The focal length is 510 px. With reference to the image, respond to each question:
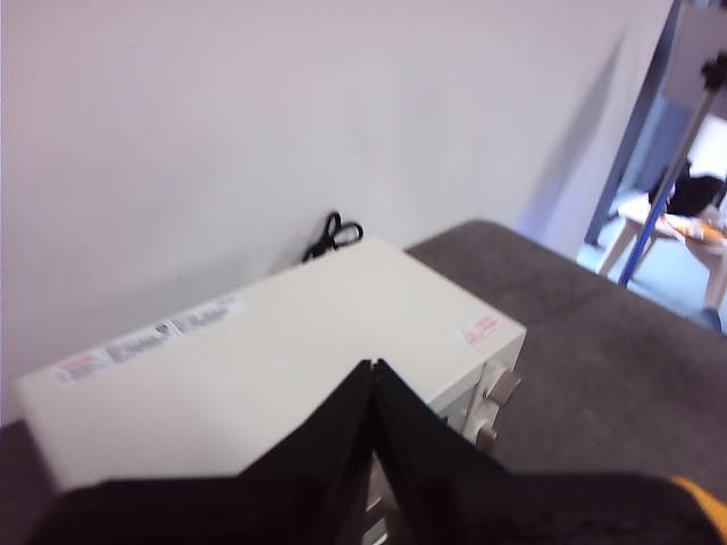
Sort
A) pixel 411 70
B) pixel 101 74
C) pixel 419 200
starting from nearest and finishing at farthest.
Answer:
pixel 101 74
pixel 411 70
pixel 419 200

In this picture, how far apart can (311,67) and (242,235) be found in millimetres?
231

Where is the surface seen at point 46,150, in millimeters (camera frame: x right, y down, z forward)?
(-300, -113, 476)

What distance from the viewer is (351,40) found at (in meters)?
0.66

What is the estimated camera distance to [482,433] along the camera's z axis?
524 millimetres

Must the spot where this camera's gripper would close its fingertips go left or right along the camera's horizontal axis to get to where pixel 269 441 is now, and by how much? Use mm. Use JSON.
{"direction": "left", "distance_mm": 71}

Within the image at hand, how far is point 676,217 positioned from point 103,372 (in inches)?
79.57

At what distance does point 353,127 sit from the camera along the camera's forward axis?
0.73m

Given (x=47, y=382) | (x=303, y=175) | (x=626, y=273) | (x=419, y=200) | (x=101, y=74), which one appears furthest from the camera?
(x=626, y=273)

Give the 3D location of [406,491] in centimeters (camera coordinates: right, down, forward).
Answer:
(0.5, 3.4, 8.1)

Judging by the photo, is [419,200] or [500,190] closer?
[419,200]

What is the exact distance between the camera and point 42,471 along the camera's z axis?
0.54m

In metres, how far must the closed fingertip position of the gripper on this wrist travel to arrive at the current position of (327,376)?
0.29

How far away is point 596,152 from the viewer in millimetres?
1415

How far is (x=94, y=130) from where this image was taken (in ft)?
1.63

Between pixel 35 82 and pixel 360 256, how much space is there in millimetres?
332

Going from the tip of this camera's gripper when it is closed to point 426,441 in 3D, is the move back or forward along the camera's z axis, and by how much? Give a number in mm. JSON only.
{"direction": "back", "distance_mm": 35}

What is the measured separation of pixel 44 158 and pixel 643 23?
50.78 inches

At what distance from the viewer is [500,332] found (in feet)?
1.55

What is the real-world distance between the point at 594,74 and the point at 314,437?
1.29m

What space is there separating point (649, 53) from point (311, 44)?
1.09m

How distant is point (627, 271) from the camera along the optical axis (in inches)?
52.83

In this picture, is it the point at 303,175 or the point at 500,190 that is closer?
the point at 303,175

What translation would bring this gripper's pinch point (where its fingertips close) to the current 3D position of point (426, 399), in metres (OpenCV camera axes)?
(0.041, 0.067, 0.272)

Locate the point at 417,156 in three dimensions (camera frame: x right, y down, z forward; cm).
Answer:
(7.6, -19.7, 86.8)

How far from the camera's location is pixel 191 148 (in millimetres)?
574

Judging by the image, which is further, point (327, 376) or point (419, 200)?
point (419, 200)
